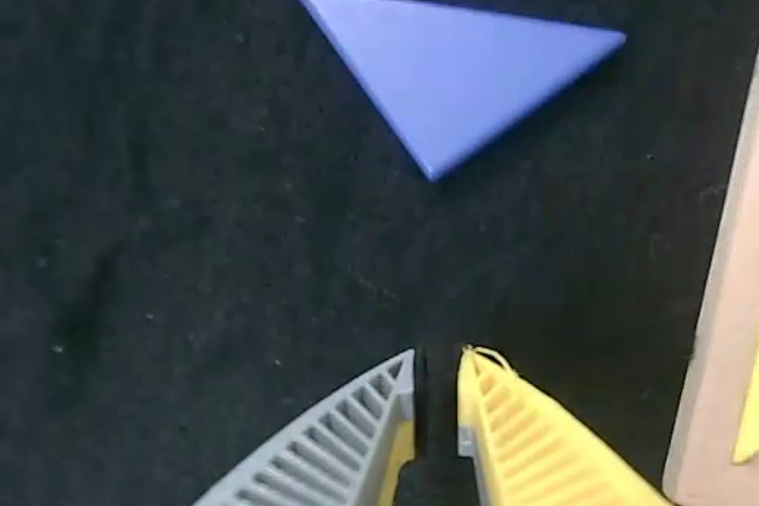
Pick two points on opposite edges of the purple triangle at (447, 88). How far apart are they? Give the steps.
Physical span ≈ 3.3 cm
Edge pixels: (434, 178), (460, 8)
Span in the image = sqrt((460 - 434)^2 + (178 - 8)^2) = 172 px
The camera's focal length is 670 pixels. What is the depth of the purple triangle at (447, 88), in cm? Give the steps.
Depth = focal length * physical span / span in the image = 670 * 3.3 / 172 = 12.9 cm
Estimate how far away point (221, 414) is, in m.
0.142
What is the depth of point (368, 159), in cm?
13.9
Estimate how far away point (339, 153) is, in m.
0.139
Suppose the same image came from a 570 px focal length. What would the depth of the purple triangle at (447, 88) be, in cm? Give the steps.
Depth = focal length * physical span / span in the image = 570 * 3.3 / 172 = 10.9 cm
